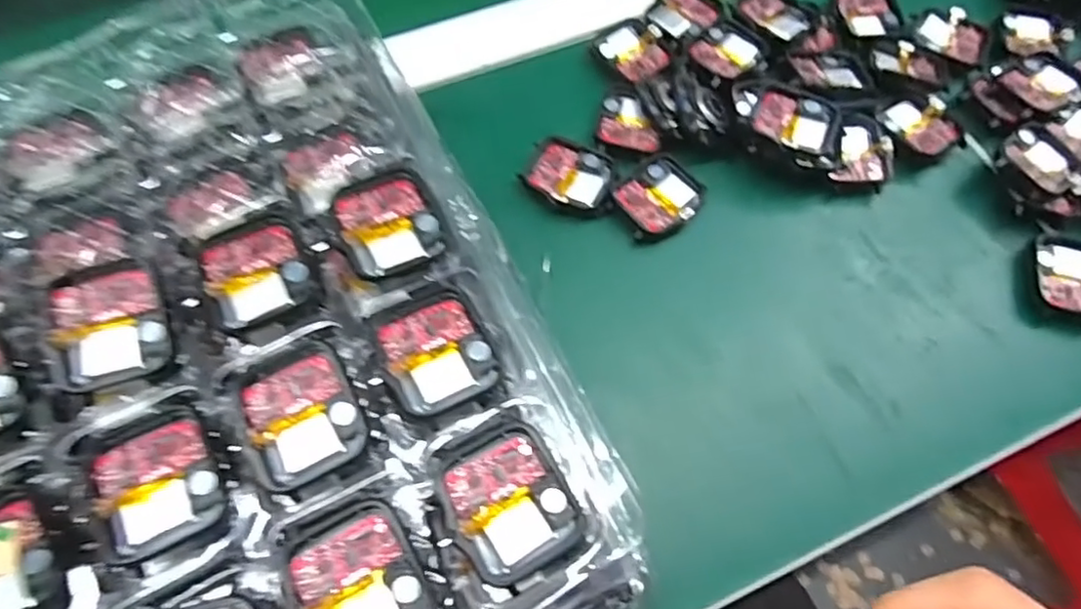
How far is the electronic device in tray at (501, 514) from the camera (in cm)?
20.2
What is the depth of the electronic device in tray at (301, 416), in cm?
20.7
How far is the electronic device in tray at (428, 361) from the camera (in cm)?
22.1
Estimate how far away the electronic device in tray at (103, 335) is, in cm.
21.7
